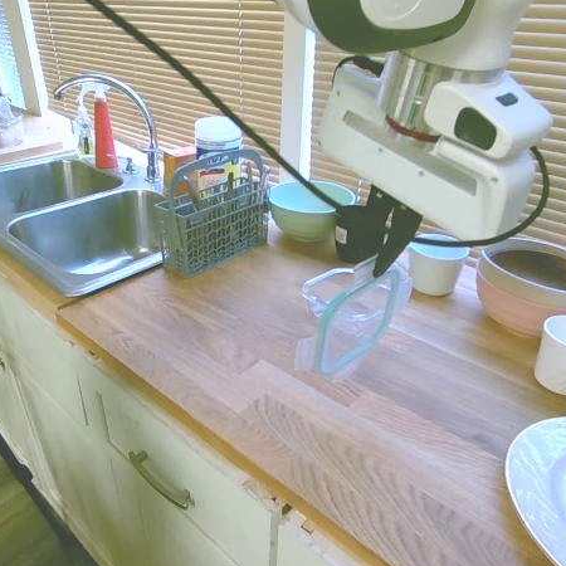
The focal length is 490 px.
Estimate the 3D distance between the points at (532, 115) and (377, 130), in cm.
12.2
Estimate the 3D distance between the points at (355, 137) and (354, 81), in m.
0.05
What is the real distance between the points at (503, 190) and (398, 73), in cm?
11.3
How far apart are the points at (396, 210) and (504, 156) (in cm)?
12.3
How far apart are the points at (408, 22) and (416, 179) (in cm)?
14.6
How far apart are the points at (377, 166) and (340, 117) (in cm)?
6.0
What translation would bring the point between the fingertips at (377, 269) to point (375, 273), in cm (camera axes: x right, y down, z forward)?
-0.5, 0.4, -1.1
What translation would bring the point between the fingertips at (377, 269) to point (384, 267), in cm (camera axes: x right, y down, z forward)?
0.1, -0.2, -1.9
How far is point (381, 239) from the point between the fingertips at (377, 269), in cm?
4.3
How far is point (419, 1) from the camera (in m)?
0.28
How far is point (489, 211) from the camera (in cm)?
36.2
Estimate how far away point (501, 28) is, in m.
0.32
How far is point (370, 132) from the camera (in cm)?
43.1
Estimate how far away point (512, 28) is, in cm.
32.6
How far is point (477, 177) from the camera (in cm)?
36.6
